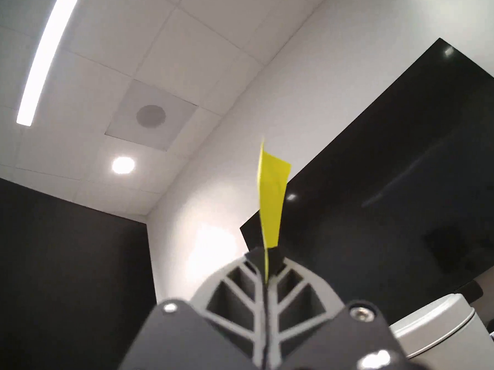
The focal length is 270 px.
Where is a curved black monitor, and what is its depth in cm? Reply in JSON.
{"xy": [406, 207], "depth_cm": 120.7}
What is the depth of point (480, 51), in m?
1.167
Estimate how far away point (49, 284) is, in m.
0.263
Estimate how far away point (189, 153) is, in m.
2.752
